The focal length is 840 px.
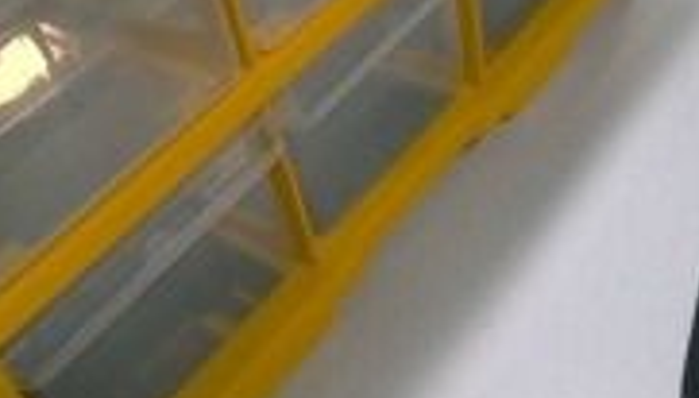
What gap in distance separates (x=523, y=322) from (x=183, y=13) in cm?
17.4

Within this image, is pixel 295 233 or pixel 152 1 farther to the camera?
pixel 295 233

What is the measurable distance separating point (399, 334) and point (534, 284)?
55 mm

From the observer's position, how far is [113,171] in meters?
0.230

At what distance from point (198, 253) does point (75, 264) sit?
0.061 meters

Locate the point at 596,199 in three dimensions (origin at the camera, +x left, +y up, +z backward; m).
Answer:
(-0.098, 0.000, -0.365)

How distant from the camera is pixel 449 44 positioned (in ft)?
1.209

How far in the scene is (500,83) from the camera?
391 millimetres

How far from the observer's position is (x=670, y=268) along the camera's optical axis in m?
0.335

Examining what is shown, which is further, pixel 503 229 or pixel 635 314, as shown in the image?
pixel 503 229

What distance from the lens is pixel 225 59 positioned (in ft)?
0.829

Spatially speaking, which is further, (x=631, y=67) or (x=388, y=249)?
(x=631, y=67)

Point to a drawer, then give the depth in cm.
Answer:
[21,121], 20.0 cm

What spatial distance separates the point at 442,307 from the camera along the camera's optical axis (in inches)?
13.27

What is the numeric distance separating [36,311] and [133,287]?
31 millimetres

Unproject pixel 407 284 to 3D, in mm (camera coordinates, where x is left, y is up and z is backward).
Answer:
(-22, -34, -348)

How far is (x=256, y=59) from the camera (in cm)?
26.3

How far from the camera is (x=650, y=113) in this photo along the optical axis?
39.6 cm
